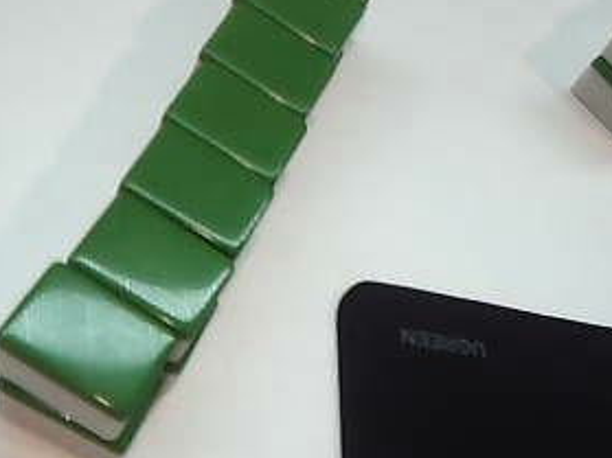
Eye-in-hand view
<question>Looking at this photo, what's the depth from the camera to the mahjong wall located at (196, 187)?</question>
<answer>About 324 mm</answer>
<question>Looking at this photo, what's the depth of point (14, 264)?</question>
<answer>About 336 mm</answer>
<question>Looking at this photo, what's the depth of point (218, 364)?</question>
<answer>About 343 mm</answer>
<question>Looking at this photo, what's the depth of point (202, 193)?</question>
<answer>About 323 mm</answer>
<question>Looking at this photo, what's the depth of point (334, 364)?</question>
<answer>About 360 mm</answer>
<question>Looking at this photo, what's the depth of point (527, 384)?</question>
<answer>About 381 mm</answer>
